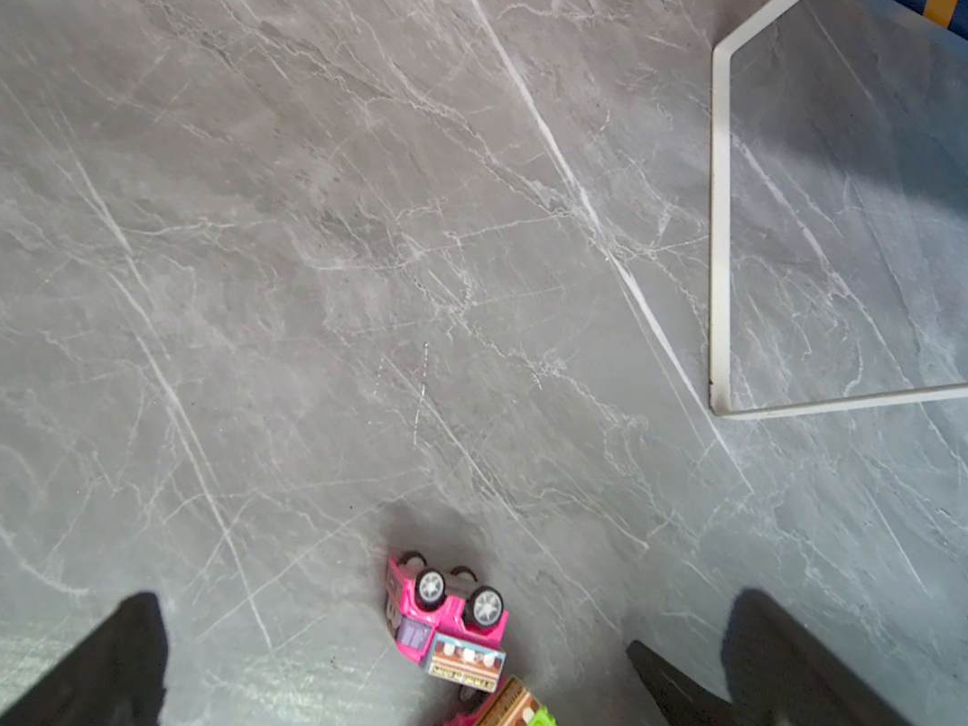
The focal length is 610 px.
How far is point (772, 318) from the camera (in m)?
0.338
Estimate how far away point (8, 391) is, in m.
0.214
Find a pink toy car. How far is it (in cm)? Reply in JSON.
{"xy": [445, 612], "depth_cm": 22.1}
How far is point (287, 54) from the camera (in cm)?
27.5
